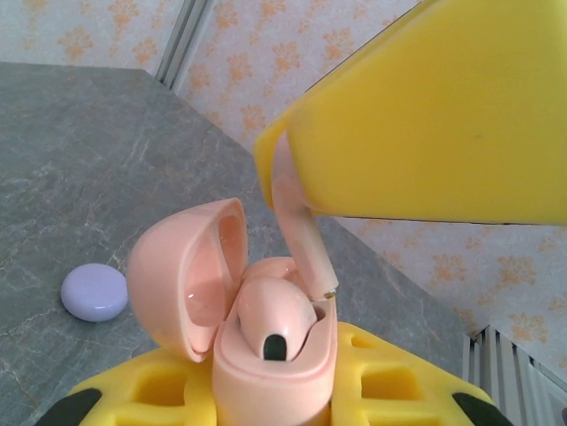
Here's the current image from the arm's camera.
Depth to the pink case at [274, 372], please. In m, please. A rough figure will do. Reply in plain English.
Relative to the camera, the pink case at [274, 372] sits at a depth of 0.06 m.
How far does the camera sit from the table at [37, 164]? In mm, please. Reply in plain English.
From the lens, the table at [37, 164] is about 382 mm away.
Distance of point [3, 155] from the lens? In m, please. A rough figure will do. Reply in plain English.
Looking through the camera, point [3, 155] is about 0.37 m away.
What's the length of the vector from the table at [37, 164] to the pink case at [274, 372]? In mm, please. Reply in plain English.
The real-world distance between the table at [37, 164] and the pink case at [274, 372] is approximately 415 mm.
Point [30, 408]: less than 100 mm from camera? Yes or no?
no
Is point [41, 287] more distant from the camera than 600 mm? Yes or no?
no
